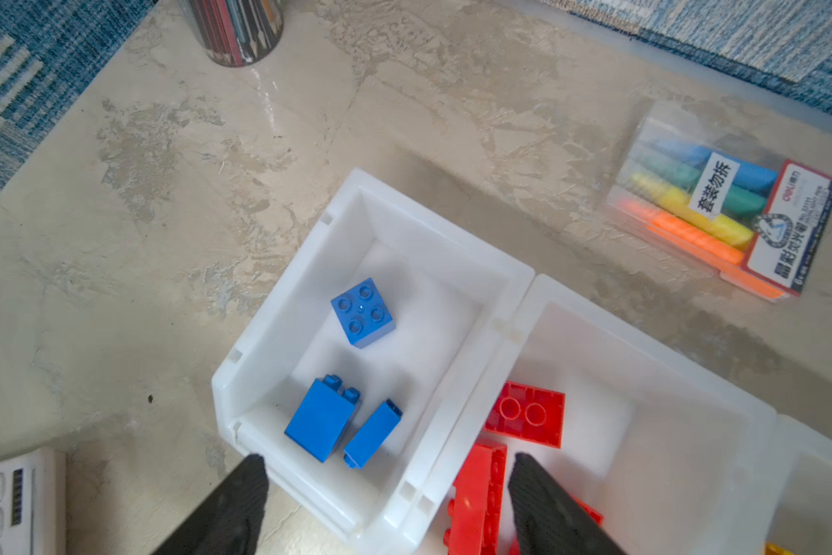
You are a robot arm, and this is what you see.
To center the highlighter pack located at (722, 219) on the tool axis, the gripper moves 24 centimetres right and 2 centimetres up.
Ignoring sideways offset, the highlighter pack located at (722, 219) is ahead of the fingertips along the gripper's axis by 17 centimetres.
